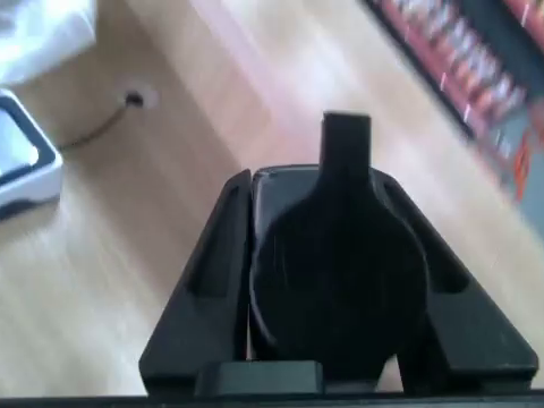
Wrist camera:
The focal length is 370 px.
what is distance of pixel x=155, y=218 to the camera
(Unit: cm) It's 44.8 cm away.
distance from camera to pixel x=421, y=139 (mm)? It's roughly 339 mm from the lens.
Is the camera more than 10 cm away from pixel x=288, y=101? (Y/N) Y.
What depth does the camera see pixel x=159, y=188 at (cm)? Depth: 46.8 cm.
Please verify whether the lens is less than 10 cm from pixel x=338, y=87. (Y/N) N.
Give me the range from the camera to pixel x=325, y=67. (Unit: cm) I'd say 30.2 cm.
